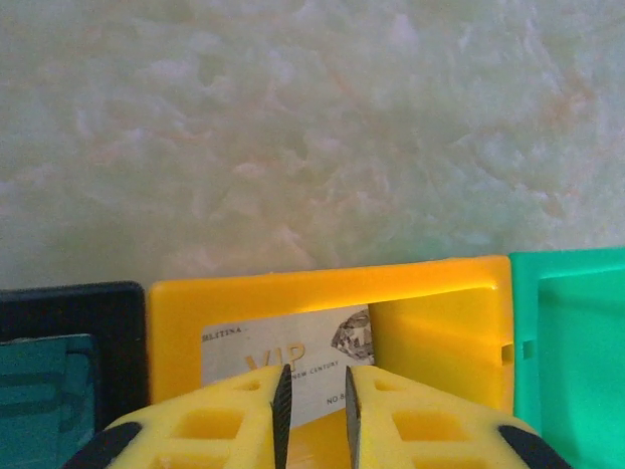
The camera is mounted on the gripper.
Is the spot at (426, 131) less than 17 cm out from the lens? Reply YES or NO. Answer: NO
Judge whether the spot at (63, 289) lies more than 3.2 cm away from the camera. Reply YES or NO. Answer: YES
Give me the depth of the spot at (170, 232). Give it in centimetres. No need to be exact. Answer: 16 cm
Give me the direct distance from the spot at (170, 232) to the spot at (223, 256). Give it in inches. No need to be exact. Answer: 1 in
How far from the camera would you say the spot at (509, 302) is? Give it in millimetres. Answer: 140 mm
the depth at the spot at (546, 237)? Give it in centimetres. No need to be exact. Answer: 28 cm
